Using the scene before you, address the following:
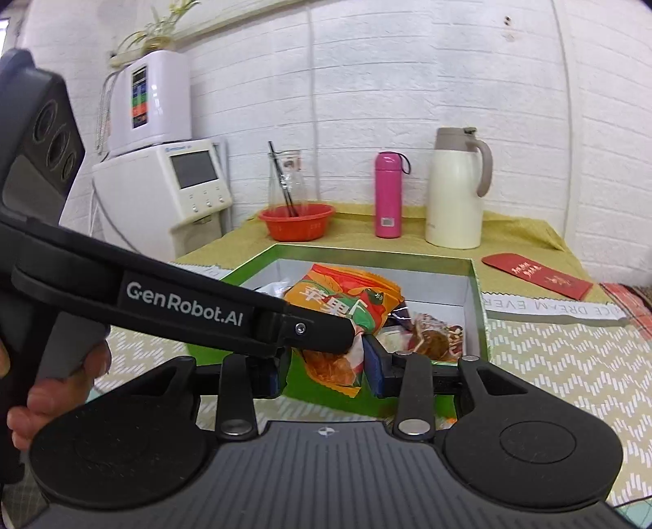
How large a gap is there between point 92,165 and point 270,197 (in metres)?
0.77

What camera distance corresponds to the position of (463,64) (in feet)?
1.82

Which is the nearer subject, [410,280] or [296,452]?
[296,452]

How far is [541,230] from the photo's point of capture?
592mm

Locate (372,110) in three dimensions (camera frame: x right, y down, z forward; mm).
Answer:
(112, -383, 678)

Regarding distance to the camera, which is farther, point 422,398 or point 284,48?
point 284,48

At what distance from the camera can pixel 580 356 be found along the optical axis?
0.24 meters

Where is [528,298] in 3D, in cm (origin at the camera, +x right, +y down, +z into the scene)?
(29.6, 5.0, 37.7)

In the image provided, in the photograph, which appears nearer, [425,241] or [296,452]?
[296,452]

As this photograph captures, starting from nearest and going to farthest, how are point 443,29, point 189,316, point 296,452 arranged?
1. point 296,452
2. point 189,316
3. point 443,29

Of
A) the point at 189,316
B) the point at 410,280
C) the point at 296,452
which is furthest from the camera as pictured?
the point at 410,280

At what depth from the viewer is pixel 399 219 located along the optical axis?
0.69 meters

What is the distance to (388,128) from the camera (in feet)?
2.24

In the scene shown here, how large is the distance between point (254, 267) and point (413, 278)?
20.9cm

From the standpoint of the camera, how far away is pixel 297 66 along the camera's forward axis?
691mm

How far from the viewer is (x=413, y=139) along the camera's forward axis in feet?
2.20

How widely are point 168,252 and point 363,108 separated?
641 mm

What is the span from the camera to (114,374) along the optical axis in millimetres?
265

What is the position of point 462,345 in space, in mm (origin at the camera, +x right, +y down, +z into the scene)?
(138, 83, 283)

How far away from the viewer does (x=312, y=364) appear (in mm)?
129

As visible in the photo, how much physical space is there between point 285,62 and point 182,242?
0.58 m

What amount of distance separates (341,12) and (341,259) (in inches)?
26.75

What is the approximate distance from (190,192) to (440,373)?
78.5 centimetres
